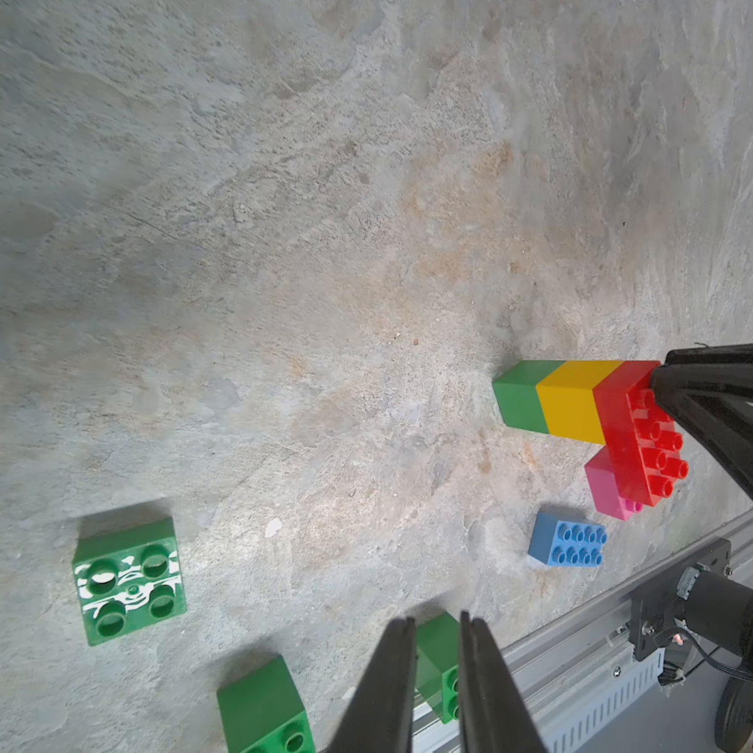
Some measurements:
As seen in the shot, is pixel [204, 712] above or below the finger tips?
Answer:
below
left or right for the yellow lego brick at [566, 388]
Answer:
right
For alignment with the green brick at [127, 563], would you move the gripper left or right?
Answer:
left
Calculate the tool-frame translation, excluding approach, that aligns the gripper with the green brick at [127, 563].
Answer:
left: 116 millimeters; down: 35 millimeters
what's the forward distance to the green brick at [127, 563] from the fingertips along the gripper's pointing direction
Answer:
52 millimeters
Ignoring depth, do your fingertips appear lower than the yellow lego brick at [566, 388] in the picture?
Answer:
yes
